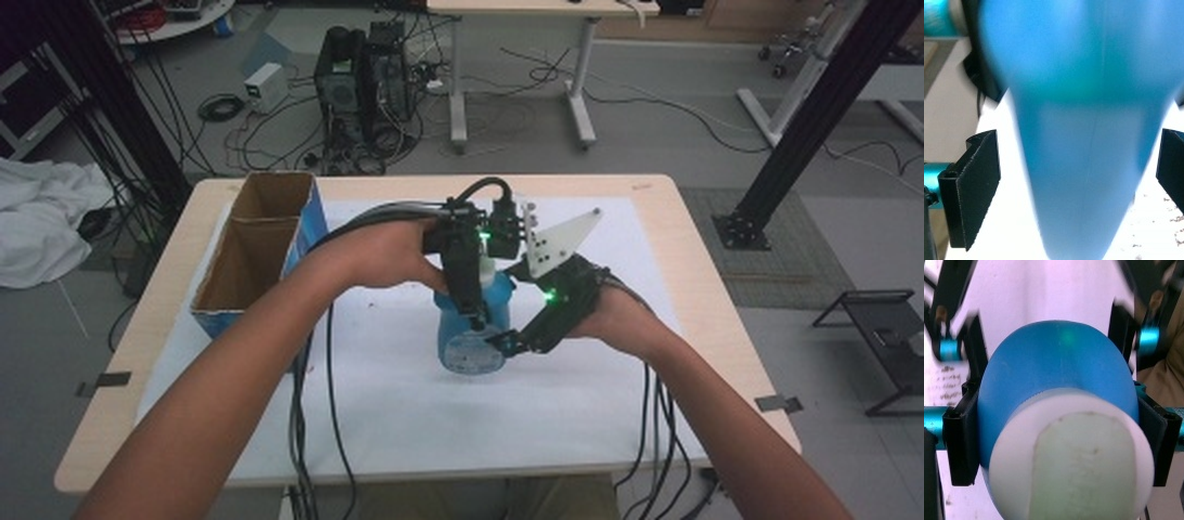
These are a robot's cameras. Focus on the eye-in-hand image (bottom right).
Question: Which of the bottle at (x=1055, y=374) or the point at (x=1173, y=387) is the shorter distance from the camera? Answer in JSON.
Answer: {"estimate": "bottle at (x=1055, y=374)"}

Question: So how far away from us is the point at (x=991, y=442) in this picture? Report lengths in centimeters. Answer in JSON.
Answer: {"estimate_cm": 7.9}

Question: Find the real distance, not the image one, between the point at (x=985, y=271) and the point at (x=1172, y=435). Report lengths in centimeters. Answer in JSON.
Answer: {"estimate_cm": 28.2}

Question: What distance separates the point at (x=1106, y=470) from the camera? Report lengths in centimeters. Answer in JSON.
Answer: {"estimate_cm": 5.8}

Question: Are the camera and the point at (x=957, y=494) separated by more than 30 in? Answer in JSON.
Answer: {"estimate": false}

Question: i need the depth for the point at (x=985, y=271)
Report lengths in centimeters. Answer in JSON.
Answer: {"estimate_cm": 27.9}

